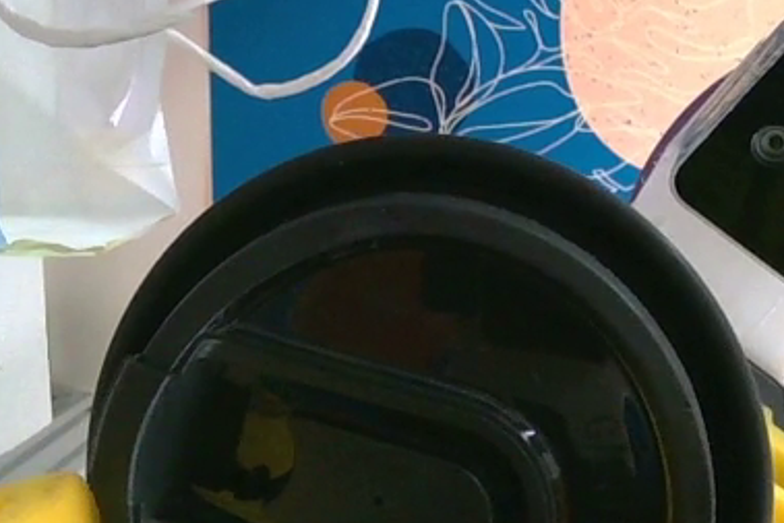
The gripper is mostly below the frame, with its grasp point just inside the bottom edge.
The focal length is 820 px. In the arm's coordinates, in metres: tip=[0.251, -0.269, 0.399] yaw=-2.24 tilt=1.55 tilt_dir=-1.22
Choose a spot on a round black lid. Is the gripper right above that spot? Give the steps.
Round black lid: at (425, 480)
Spot straight below the gripper: (459, 512)
Error right in the image: about -0.006 m
Error up in the image: about 0.001 m
Image right, in the arm's axes = (cos(yaw), sin(yaw)) = (cos(-2.24), sin(-2.24)) = (-0.620, -0.784)
Image up, in the arm's axes = (-sin(yaw), cos(yaw)) = (0.784, -0.620)
Move = error right * image right + error up * image up = -0.006 * (-0.620, -0.784) + 0.001 * (0.784, -0.620) = (0.005, 0.004) m
New position = tip + move = (0.251, -0.269) + (0.005, 0.004) = (0.256, -0.265) m
Length of the move = sqrt(0.005^2 + 0.004^2) = 0.006 m
Lined up (within 0.02 m)? 0.006 < 0.02, so yes
